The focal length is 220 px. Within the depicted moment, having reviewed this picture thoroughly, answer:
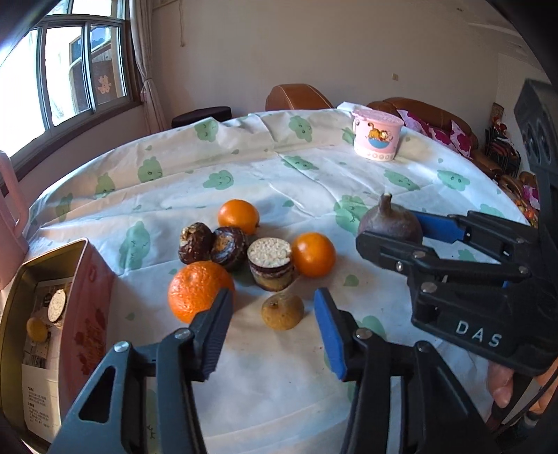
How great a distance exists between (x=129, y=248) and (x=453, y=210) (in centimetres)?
43.0

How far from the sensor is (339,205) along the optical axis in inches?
9.11

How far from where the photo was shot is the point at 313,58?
167.4 cm

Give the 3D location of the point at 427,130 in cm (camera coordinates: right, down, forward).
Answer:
(170.0, -118.6, 165.3)

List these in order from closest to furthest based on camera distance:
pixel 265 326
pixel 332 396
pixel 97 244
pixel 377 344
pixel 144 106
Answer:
pixel 377 344 → pixel 332 396 → pixel 265 326 → pixel 97 244 → pixel 144 106

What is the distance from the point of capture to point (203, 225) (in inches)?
6.82

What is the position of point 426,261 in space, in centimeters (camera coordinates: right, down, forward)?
(7.0, 1.0, 7.8)

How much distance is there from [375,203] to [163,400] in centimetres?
26.3

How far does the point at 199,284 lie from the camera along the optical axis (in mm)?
125

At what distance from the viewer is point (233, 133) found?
13.09 inches

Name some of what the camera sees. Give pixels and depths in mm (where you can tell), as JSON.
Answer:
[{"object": "small yellow-brown fruit", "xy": [283, 311], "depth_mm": 125}, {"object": "open pink tin", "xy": [87, 314]}]

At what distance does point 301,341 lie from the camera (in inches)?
5.08

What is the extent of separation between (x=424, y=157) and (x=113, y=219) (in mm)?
533

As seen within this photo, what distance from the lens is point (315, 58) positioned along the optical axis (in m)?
1.674

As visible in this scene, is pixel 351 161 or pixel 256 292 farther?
pixel 351 161

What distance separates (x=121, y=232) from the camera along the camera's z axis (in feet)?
0.685

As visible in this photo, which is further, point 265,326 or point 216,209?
point 216,209

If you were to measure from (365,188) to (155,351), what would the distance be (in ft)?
0.929
